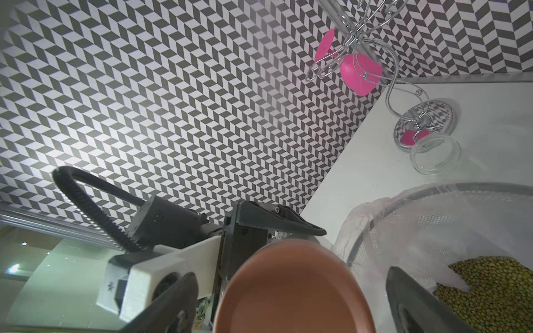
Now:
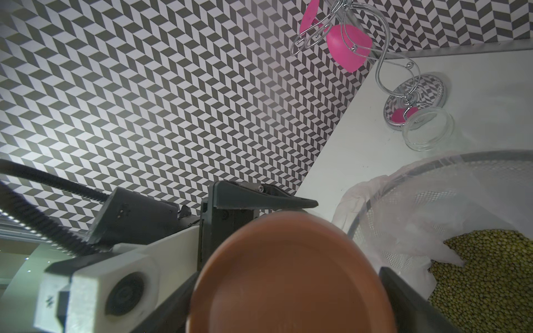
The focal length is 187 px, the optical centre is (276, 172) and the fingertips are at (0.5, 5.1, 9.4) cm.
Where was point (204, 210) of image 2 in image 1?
[227, 223]
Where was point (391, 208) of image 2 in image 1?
[393, 229]
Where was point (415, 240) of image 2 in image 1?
[418, 261]
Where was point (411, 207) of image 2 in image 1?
[413, 229]
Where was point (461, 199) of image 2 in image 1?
[460, 224]
